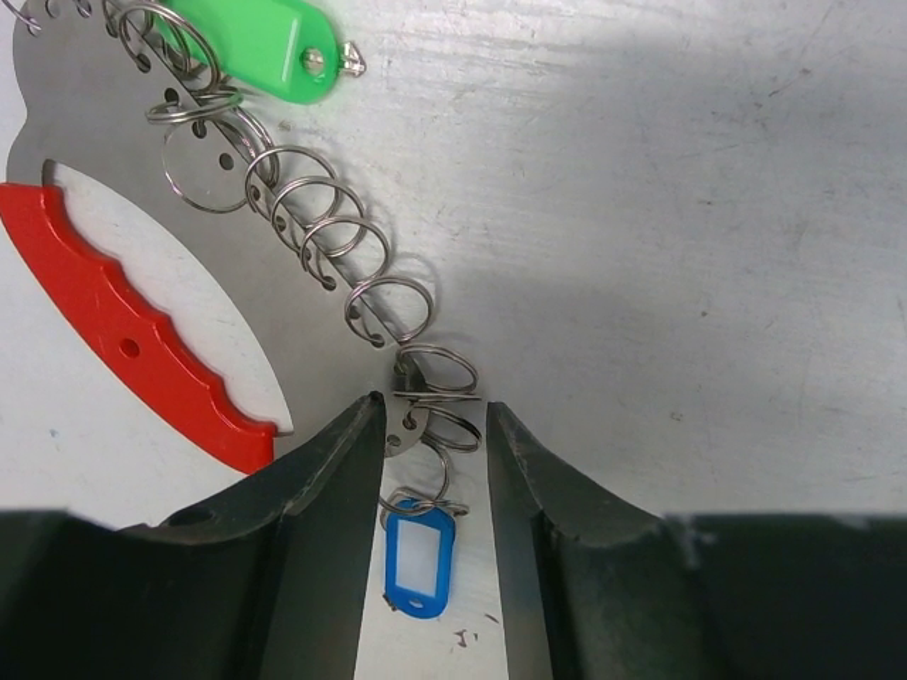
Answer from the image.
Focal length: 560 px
Question: How far does the red grip lie from the point of view of this shot?
(A) 10.1cm
(B) 17.2cm
(C) 6.0cm
Answer: (B)

Question: Based on this wrist cam shot, is the red grip left of where the TCP is now?
(A) Yes
(B) No
Answer: (A)

Question: Would a 2.3cm advance of the TCP along its approach vector fall short of the green tag at (x=278, y=46)?
(A) No
(B) Yes
Answer: (B)

Question: Which side of the fingers is the green tag at (x=278, y=46) on, and how far over?
(A) 3.5cm to the left
(B) 3.5cm to the right
Answer: (A)

Question: Give the lateral move that would center the gripper on the blue tag at (x=407, y=580).
Answer: 0.9cm to the left

